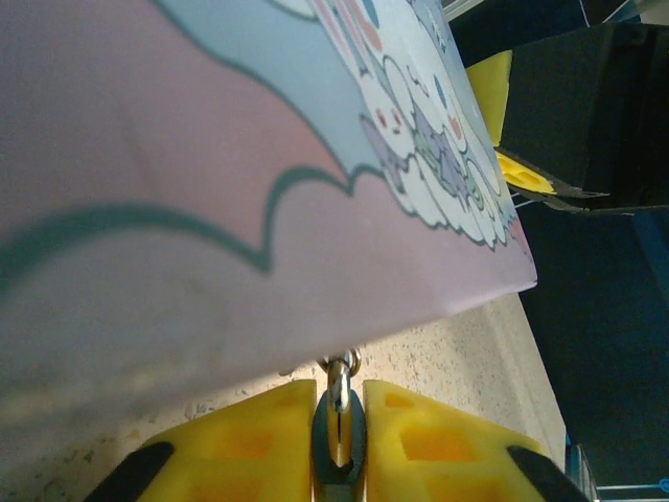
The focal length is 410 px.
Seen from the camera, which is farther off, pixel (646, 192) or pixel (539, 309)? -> pixel (539, 309)
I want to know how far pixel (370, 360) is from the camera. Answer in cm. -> 17.5 centimetres
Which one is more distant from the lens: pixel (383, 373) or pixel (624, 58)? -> pixel (383, 373)
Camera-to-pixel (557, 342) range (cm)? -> 61.9 centimetres
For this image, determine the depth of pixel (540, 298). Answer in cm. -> 63.1 centimetres
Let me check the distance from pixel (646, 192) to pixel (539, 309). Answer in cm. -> 55.2 centimetres
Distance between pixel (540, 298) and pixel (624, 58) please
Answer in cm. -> 55.6 centimetres
